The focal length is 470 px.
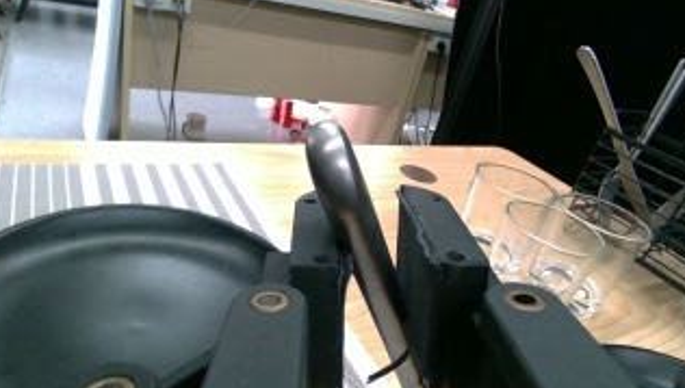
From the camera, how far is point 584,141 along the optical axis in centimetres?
144.8

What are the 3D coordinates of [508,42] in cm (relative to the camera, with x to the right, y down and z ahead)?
(54.4, -50.0, 156.9)

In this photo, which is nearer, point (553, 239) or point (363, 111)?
point (553, 239)

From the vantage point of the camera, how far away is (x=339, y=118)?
2567 millimetres

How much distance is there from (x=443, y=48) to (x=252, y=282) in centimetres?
191.7

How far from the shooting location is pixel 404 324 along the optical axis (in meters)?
0.091

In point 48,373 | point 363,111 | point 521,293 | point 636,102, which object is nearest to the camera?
point 521,293

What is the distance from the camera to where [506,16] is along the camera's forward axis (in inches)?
60.46

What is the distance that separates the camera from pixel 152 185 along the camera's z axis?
1.391ft

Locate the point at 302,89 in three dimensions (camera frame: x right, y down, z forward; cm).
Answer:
(-15.9, -41.0, 185.1)

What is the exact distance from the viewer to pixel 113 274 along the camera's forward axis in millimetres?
299

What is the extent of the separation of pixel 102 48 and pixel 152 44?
23.1 centimetres

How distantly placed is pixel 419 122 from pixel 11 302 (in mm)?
2213

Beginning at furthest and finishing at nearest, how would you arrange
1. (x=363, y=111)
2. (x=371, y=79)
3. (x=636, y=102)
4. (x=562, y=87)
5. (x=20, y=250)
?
(x=363, y=111) > (x=371, y=79) > (x=562, y=87) > (x=636, y=102) > (x=20, y=250)

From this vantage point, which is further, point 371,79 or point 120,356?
point 371,79

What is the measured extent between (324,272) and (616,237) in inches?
13.89

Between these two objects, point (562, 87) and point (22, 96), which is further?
point (22, 96)

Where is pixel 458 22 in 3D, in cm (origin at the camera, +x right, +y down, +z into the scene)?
(40.3, -59.8, 165.9)

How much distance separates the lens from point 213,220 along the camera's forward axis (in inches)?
13.72

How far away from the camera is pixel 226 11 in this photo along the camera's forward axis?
5.098 ft

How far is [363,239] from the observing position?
0.277 ft

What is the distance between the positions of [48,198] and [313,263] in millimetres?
370

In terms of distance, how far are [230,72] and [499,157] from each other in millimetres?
1187
